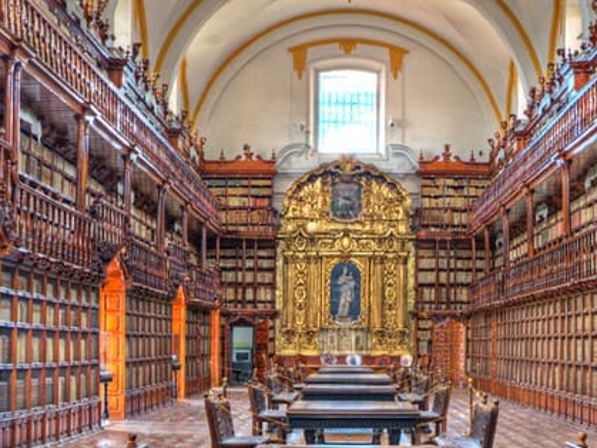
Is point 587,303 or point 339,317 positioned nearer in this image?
point 587,303

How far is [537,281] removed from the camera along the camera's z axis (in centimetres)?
1872

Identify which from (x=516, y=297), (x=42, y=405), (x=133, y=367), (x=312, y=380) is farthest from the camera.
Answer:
(x=516, y=297)

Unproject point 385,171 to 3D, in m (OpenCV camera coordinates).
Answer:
(2.66, -1.56, 30.65)

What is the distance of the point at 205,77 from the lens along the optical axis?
103 feet

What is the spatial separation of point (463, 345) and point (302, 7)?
37.0 feet

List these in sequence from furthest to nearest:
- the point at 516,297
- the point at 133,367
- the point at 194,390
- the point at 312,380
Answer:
the point at 194,390 > the point at 516,297 > the point at 133,367 > the point at 312,380

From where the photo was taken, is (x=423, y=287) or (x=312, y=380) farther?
(x=423, y=287)

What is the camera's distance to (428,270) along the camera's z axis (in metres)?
29.3

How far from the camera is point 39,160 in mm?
14771

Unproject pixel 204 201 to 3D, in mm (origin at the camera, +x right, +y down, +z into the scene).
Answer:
(-2357, -537, 25878)

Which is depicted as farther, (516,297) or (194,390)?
(194,390)

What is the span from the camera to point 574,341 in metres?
16.6

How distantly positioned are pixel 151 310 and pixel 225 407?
11.3m

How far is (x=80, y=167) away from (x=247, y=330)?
16.1m

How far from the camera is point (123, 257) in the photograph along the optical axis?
51.5 feet

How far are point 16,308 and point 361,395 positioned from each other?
3.98m

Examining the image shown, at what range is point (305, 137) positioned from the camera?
31.8 meters

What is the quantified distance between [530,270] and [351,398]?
370 inches

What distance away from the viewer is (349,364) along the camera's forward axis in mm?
26342

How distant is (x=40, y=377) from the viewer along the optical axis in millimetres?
12260

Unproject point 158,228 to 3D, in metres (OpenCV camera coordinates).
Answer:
(-2.64, 0.11, 19.52)

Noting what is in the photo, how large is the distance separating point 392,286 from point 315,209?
3236 millimetres
